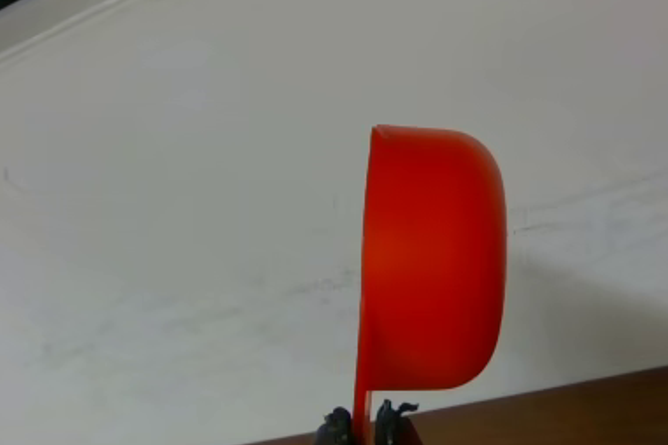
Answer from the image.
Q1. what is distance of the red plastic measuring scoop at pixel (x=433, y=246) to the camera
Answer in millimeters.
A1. About 94 mm.

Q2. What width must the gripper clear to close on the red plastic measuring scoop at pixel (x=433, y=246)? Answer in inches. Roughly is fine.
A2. Just about 1 in.

